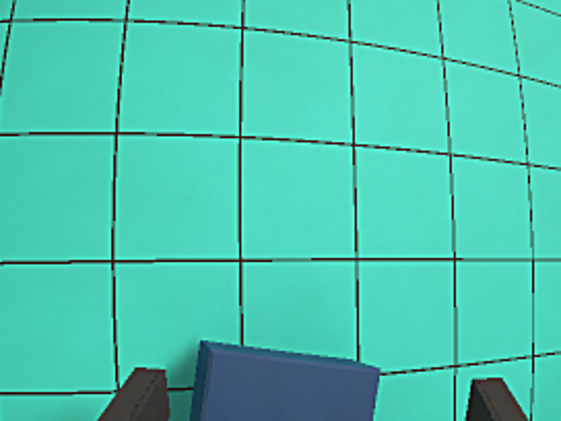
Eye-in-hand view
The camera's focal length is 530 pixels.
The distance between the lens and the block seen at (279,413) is 172 millimetres.
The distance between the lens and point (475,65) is 252 millimetres.
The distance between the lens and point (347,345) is 214 millimetres.
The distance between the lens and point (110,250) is 194 millimetres.
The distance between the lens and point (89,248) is 192 millimetres.
